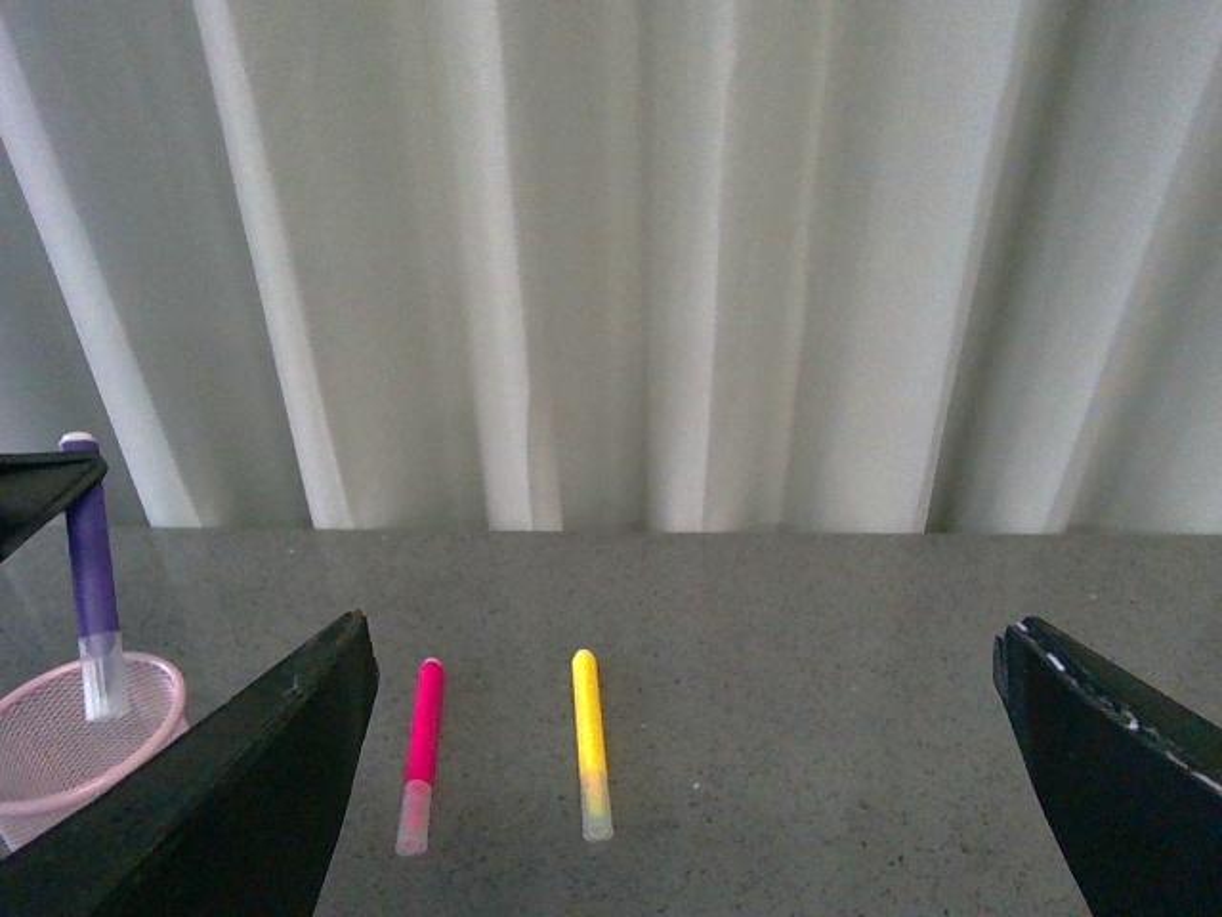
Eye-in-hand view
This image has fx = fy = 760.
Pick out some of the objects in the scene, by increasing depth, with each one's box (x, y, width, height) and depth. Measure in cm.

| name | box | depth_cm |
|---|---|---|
| pink basket | [0, 653, 187, 197] | 35.8 |
| pink marker | [395, 657, 50, 199] | 42.4 |
| yellow marker | [571, 650, 42, 191] | 43.5 |
| white curtain | [0, 0, 1222, 533] | 57.9 |

